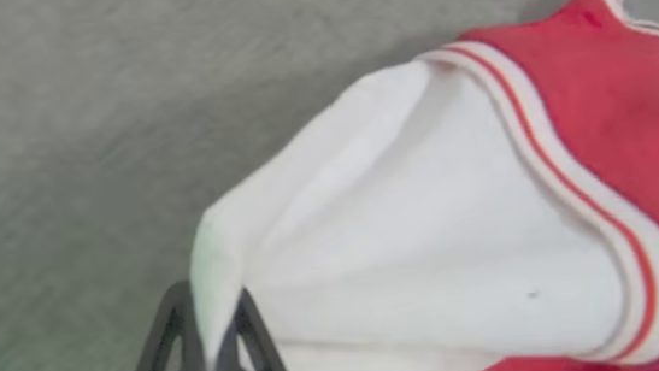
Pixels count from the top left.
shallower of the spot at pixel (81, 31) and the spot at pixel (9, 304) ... spot at pixel (9, 304)
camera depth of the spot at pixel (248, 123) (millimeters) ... 184
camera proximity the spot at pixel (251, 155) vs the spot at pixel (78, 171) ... spot at pixel (78, 171)
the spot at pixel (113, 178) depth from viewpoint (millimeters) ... 157
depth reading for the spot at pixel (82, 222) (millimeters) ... 149
